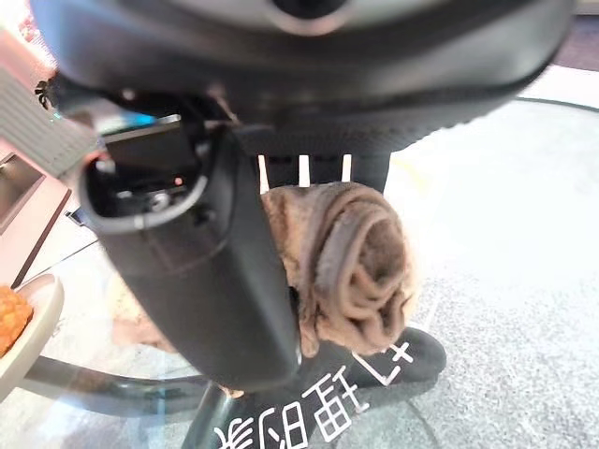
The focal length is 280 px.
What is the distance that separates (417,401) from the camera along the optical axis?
1.393ft

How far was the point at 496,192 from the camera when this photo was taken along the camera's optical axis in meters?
0.564

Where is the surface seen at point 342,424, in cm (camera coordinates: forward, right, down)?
(14.5, 2.1, 9.7)

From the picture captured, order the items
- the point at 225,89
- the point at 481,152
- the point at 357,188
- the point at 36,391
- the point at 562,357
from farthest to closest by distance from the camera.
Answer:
the point at 481,152 > the point at 562,357 > the point at 36,391 > the point at 357,188 > the point at 225,89

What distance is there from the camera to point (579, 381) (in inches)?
13.85

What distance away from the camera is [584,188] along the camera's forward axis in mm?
483

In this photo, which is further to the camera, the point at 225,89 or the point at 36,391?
the point at 36,391

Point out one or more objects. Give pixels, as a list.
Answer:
- cloth (356, 263)

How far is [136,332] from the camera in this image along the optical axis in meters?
0.137

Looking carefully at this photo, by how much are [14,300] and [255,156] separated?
1.354ft

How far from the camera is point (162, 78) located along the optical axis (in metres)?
0.050

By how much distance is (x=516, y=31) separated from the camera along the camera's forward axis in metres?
0.043

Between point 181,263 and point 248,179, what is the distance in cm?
2.5

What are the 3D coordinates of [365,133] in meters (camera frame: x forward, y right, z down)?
(0.065, 0.015, -0.023)

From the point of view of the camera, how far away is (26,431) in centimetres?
80.8

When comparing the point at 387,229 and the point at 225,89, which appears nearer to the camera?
the point at 225,89

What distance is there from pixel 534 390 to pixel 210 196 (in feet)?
1.627

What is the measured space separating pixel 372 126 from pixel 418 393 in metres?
0.481
